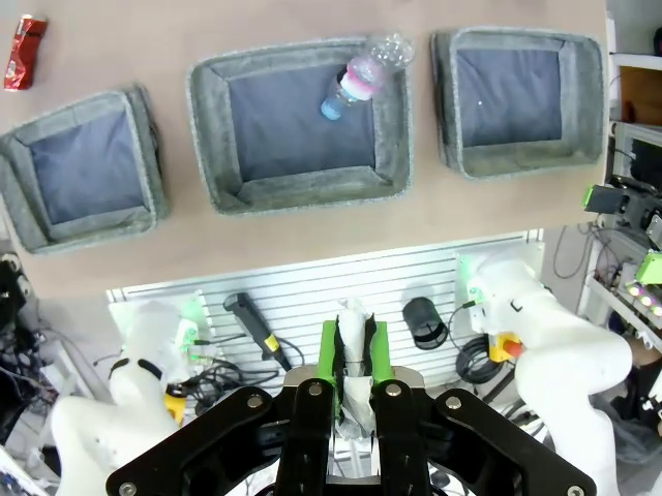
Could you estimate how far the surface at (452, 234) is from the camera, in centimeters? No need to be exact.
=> around 64 centimeters
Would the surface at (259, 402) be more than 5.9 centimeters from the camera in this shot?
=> yep
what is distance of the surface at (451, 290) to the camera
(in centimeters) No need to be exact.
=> around 86 centimeters
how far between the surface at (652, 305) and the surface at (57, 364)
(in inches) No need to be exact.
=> around 139 inches
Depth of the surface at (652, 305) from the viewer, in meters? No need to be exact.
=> around 1.61 meters
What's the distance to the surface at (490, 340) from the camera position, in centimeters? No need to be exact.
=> around 90 centimeters
